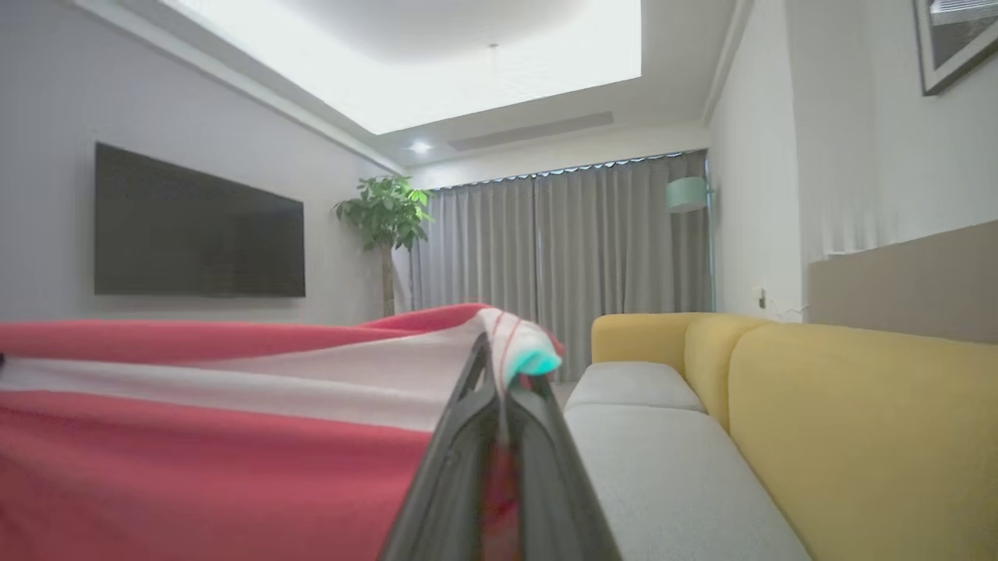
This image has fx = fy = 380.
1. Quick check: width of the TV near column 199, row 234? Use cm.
Roughly 70.7 centimetres.
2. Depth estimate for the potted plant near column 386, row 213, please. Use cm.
Roughly 328.7 centimetres.
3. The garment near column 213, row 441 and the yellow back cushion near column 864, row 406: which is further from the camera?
The yellow back cushion.
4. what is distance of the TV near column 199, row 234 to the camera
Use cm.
Roughly 214.3 centimetres.
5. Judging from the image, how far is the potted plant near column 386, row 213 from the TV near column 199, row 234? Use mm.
Roughly 1422 millimetres.
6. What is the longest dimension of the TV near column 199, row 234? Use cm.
Roughly 117.2 centimetres.
